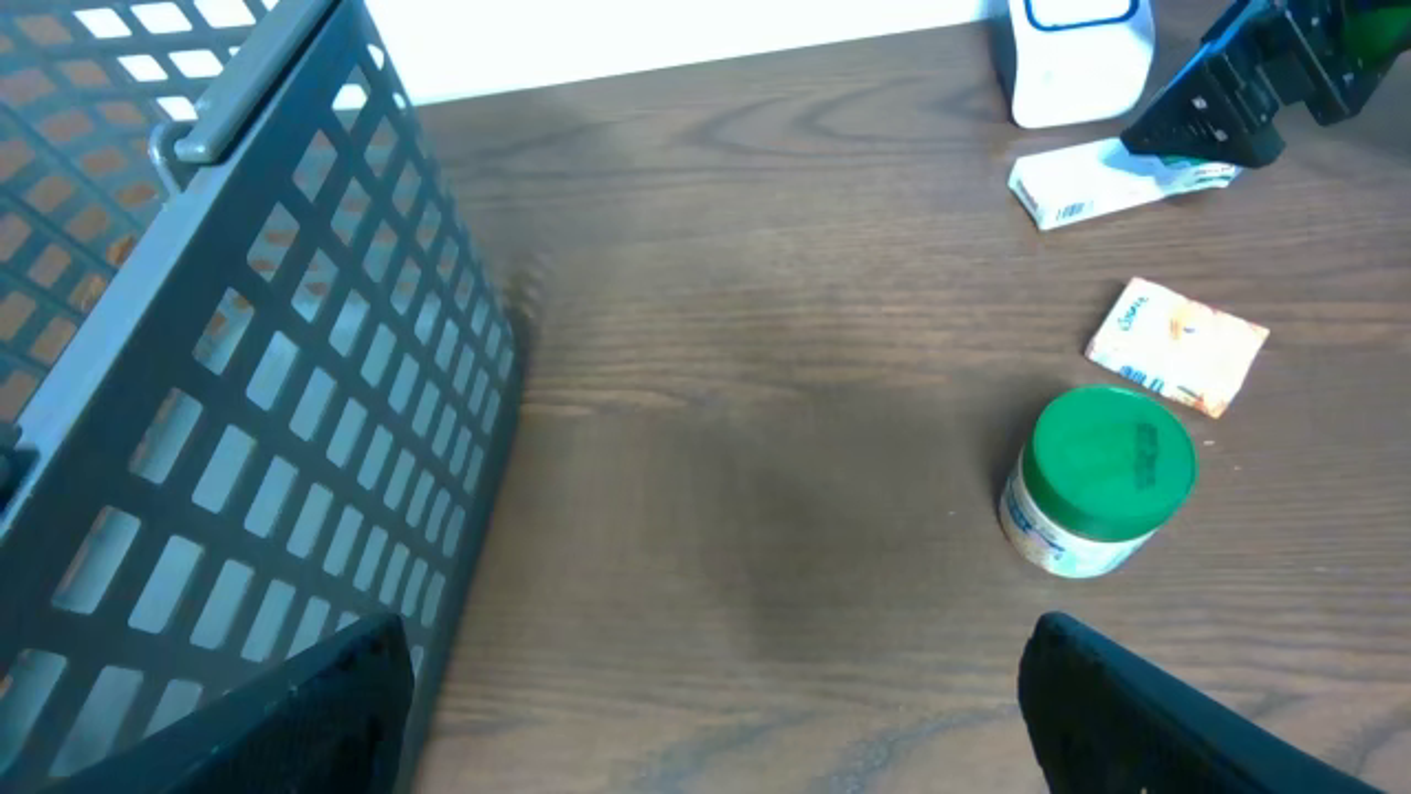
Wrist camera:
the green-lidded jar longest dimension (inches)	4
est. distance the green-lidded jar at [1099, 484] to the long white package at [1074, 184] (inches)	10
